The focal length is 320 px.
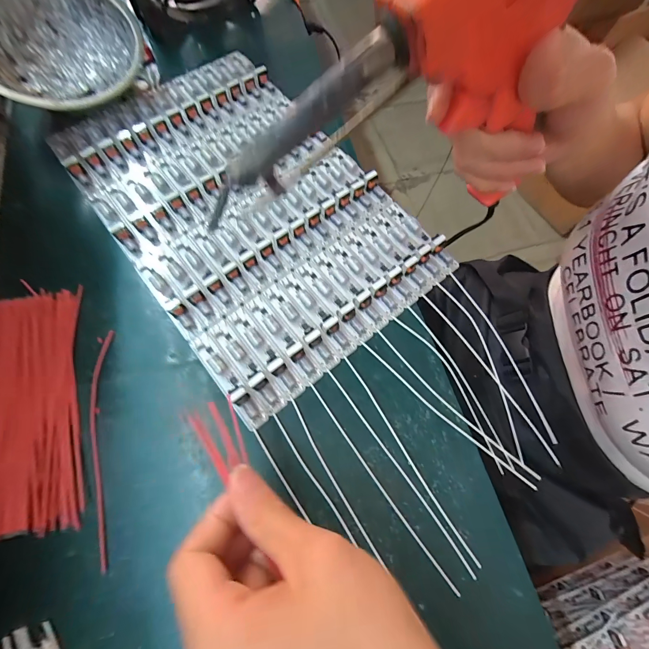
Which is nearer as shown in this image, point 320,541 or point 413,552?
point 320,541

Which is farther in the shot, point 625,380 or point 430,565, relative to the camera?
point 625,380

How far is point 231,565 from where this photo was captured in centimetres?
14.3

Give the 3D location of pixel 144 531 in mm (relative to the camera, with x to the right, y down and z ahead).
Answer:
(-105, 121, 186)

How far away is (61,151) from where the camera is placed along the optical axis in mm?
267

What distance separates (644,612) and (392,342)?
1.566 ft

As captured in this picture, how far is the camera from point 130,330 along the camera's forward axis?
22.5 cm

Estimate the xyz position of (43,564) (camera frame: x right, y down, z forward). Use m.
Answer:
(-0.153, 0.131, 0.175)

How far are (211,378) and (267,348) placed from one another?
4.1cm

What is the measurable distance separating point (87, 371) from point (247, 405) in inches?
4.35

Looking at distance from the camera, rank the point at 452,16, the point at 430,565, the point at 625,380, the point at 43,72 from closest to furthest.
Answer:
the point at 452,16, the point at 430,565, the point at 625,380, the point at 43,72

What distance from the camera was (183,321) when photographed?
0.220 meters

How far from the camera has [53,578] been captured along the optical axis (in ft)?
0.570

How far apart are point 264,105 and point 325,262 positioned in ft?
0.568

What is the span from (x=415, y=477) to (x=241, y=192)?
0.246 meters

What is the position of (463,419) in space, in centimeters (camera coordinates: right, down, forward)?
(9.0, 6.2, 20.8)

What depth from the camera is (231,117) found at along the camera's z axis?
0.289m

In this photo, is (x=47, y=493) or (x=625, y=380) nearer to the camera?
(x=47, y=493)

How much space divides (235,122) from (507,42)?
9.06 inches

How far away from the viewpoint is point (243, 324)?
225mm

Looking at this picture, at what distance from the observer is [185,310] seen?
8.79 inches

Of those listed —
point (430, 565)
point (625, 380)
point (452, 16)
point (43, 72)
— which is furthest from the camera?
point (43, 72)

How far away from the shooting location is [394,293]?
23.6 centimetres
